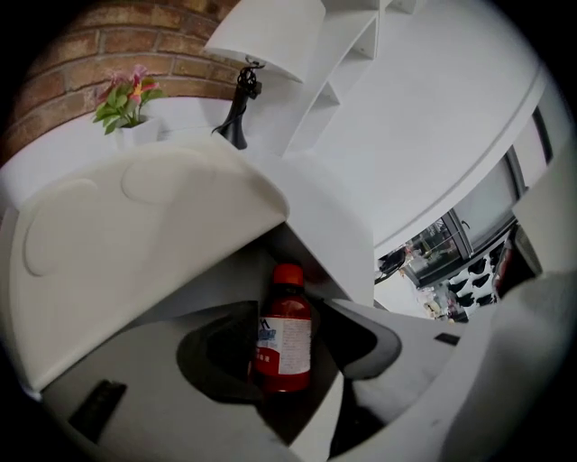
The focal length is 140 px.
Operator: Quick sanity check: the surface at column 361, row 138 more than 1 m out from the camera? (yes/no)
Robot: No
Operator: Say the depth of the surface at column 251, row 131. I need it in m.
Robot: Roughly 0.368 m
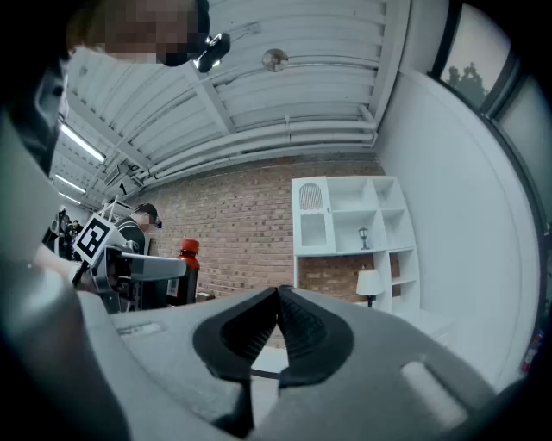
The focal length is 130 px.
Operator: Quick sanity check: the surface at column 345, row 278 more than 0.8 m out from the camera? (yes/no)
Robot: Yes
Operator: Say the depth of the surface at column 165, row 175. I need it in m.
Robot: Roughly 1.845 m
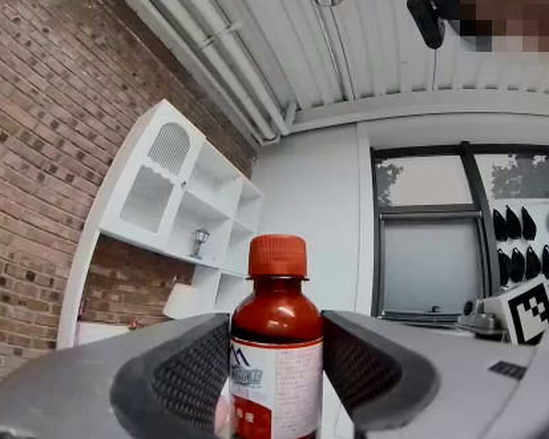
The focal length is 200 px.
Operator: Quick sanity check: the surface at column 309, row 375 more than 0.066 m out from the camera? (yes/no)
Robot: Yes
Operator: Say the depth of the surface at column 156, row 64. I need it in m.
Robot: Roughly 1.020 m
